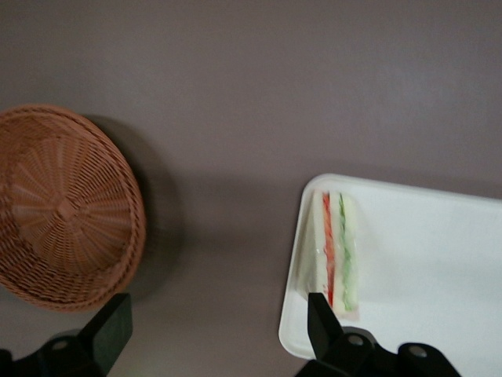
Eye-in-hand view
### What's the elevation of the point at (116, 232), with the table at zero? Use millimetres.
18 mm

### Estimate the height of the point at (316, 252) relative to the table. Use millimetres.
24 mm

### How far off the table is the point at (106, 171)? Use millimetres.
16 mm

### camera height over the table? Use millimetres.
396 mm

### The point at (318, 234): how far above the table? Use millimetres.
17 mm

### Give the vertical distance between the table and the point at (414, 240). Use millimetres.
0 mm

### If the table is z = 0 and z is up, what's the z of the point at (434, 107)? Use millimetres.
0 mm

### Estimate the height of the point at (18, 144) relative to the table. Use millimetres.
23 mm

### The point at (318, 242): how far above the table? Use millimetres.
20 mm

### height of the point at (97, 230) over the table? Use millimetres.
18 mm

